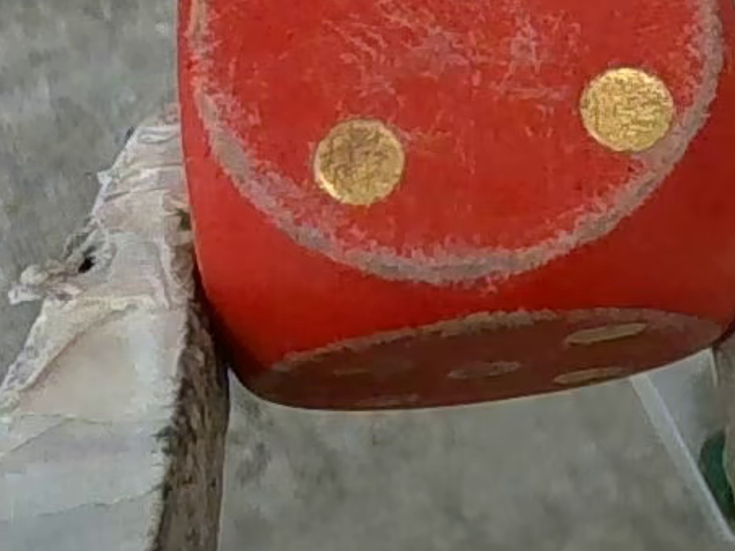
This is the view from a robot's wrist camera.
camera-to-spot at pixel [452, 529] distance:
67.9 centimetres
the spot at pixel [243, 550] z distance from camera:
69.0 centimetres
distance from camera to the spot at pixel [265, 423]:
71.7 centimetres
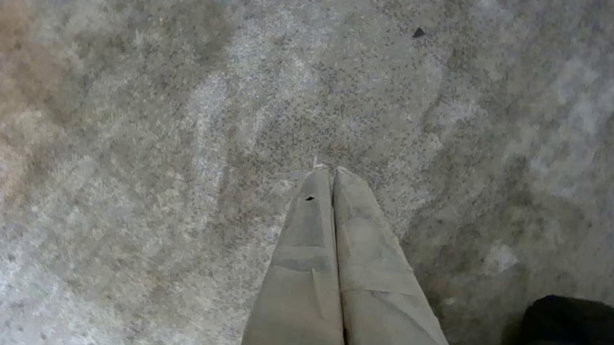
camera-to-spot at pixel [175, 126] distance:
50.0 centimetres
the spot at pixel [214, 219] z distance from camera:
51.1 centimetres
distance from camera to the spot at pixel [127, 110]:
49.6 centimetres
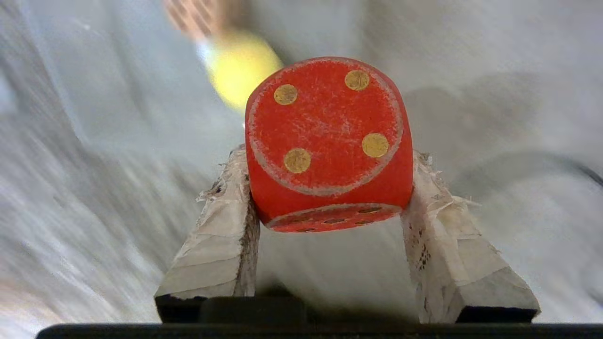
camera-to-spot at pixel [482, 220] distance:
36.1 centimetres
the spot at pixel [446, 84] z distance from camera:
28.7 centimetres
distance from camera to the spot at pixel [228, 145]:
38.0 centimetres
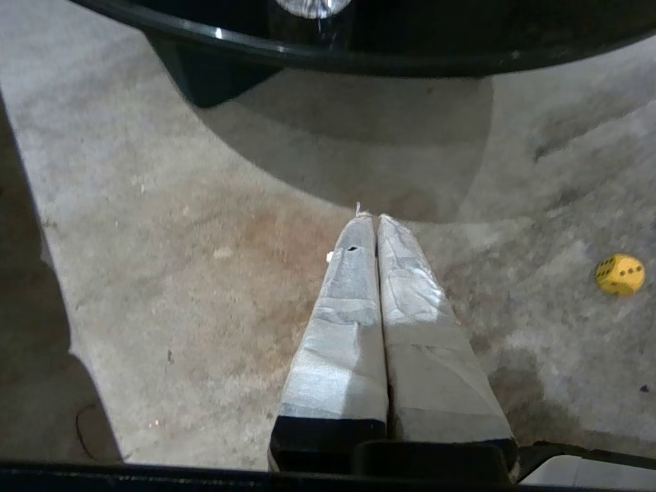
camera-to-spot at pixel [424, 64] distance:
29.9 centimetres
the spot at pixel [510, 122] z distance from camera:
80.7 centimetres
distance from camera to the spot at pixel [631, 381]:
66.2 centimetres
